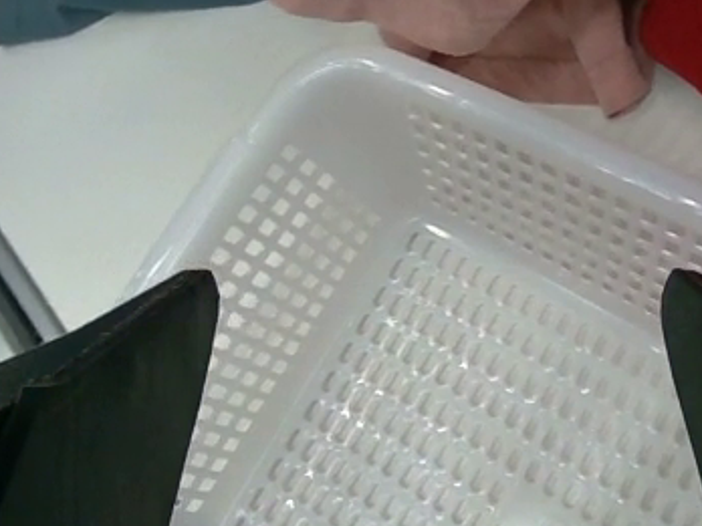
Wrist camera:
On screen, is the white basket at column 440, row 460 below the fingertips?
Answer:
yes
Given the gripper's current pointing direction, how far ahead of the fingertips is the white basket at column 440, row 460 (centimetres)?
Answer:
5.5 centimetres
